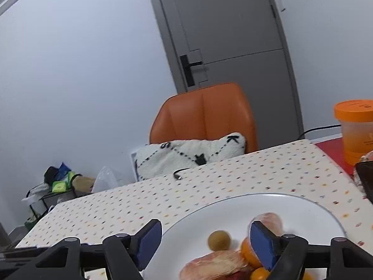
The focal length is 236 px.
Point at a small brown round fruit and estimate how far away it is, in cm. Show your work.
Pixel: (218, 239)
Opposite edges: (207, 242), (230, 239)
Apparent size = √((230 - 207)² + (242 - 239)²) = 23 px
True size ≈ 2.7 cm
Distance = focal length · true size / apparent size = 236 · 2.7 / 23 = 27.7 cm
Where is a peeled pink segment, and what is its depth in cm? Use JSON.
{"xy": [214, 267], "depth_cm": 21.5}
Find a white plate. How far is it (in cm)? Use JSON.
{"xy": [299, 209], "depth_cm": 25.9}
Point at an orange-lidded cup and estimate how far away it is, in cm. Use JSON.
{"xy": [359, 130], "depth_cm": 33.3}
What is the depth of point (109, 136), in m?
1.775
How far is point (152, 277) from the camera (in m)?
0.218
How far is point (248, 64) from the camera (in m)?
1.594
